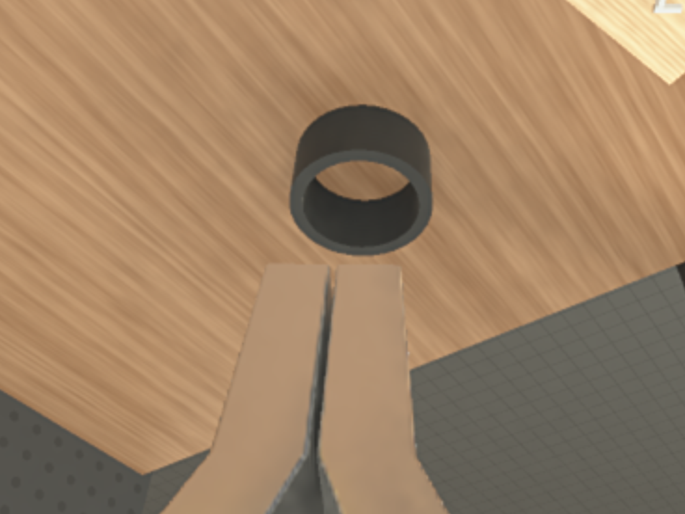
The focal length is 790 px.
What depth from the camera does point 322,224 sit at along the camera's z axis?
54.2 centimetres

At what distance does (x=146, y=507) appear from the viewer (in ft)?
8.87

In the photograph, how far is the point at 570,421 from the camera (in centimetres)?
226.6

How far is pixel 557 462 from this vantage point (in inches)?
95.50
